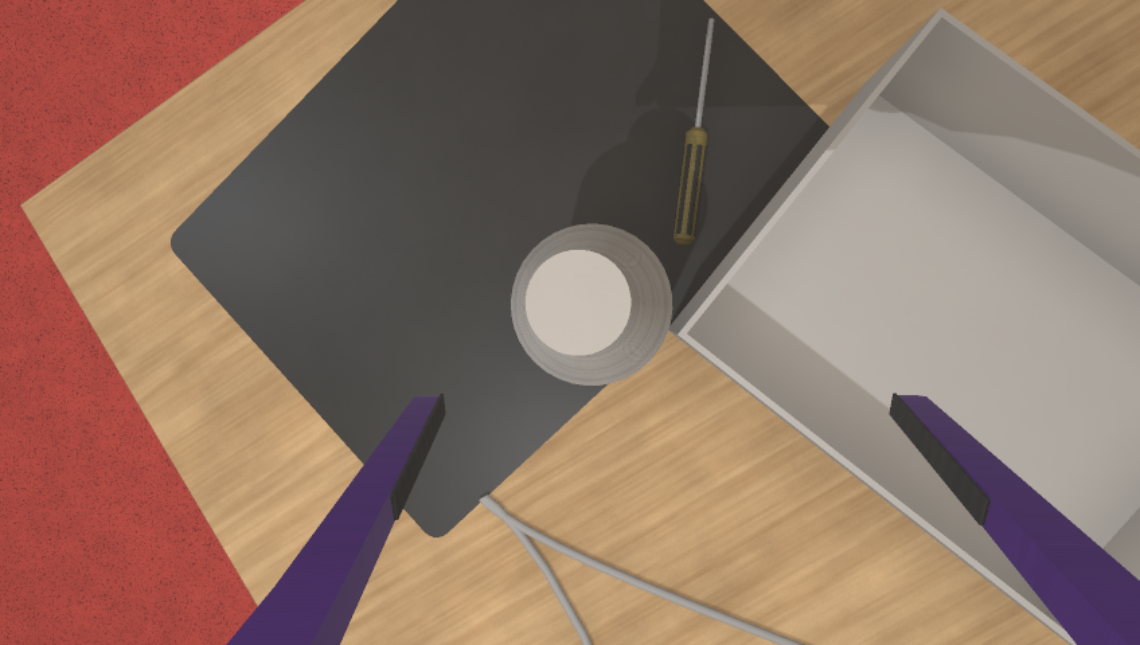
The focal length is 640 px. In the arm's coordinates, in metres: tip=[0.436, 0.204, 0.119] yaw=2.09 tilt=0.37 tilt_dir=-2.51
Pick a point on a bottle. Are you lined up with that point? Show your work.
Bottle: pixel (592, 304)
Going straight down, the gripper lands at: (648, 356)
Gap right in the picture ~ -0.017 m
Gap up in the picture ~ 0.018 m
Picture right, in the arm's axes = (cos(yaw), sin(yaw)) = (cos(2.09), sin(2.09)) = (-0.496, 0.868)
Picture up, in the arm's axes = (-sin(yaw), cos(yaw)) = (-0.868, -0.496)
Move = gap right * picture right + gap up * picture up = -0.017 * (-0.496, 0.868) + 0.018 * (-0.868, -0.496) = (-0.007, -0.024) m
Goal = tip + move = (0.436, 0.204) + (-0.007, -0.024) = (0.429, 0.180) m
Length of the move = sqrt((-0.007)**2 + (-0.024)**2) = 0.025 m
Lined up (within 0.02 m)? 0.025 >= 0.02, so no
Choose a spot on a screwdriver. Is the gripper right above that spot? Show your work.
Screwdriver: pixel (693, 164)
Going straight down, the gripper lands at: (648, 356)
Gap right in the picture ~ 0.026 m
Gap up in the picture ~ 0.094 m
Picture right, in the arm's axes = (cos(yaw), sin(yaw)) = (cos(2.09), sin(2.09)) = (-0.496, 0.868)
Picture up, in the arm's axes = (-sin(yaw), cos(yaw)) = (-0.868, -0.496)
Move = gap right * picture right + gap up * picture up = 0.026 * (-0.496, 0.868) + 0.094 * (-0.868, -0.496) = (-0.094, -0.024) m
Goal = tip + move = (0.436, 0.204) + (-0.094, -0.024) = (0.342, 0.180) m
Length of the move = sqrt((-0.094)**2 + (-0.024)**2) = 0.097 m
Lined up (within 0.02 m)? 0.097 >= 0.02, so no
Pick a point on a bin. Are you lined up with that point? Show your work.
Bin: pixel (951, 294)
Going straight down, the gripper lands at: (648, 356)
Gap right in the picture ~ 0.161 m
Gap up in the picture ~ 0.023 m
Picture right, in the arm's axes = (cos(yaw), sin(yaw)) = (cos(2.09), sin(2.09)) = (-0.496, 0.868)
Picture up, in the arm's axes = (-sin(yaw), cos(yaw)) = (-0.868, -0.496)
Move = gap right * picture right + gap up * picture up = 0.161 * (-0.496, 0.868) + 0.023 * (-0.868, -0.496) = (-0.100, 0.128) m
Goal = tip + move = (0.436, 0.204) + (-0.100, 0.128) = (0.336, 0.332) m
Length of the move = sqrt((-0.100)**2 + 0.128**2) = 0.162 m
Lined up (within 0.02 m)? 0.162 >= 0.02, so no
